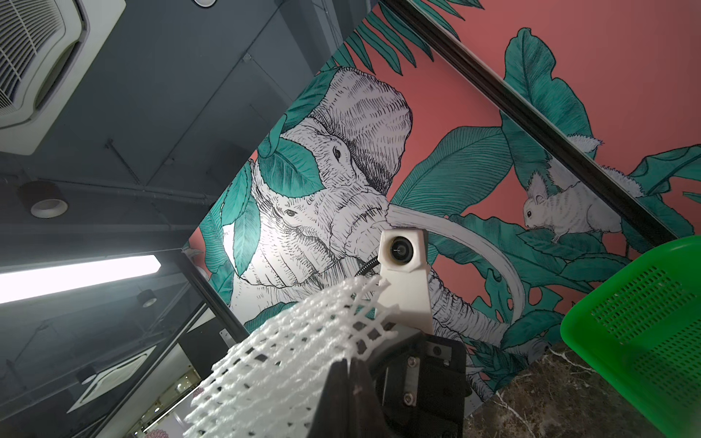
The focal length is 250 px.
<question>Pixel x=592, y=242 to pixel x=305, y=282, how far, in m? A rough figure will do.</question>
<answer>About 0.76 m.</answer>
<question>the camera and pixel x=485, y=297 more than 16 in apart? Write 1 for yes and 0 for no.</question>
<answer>1</answer>
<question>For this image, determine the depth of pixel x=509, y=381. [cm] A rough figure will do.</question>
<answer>About 60 cm from the camera.</answer>
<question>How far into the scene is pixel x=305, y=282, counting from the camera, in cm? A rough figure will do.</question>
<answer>Somewhere near 76 cm.</answer>
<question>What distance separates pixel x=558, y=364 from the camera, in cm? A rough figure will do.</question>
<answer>About 53 cm.</answer>
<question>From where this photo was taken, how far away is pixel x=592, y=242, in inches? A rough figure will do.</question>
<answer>Maybe 24 in.</answer>
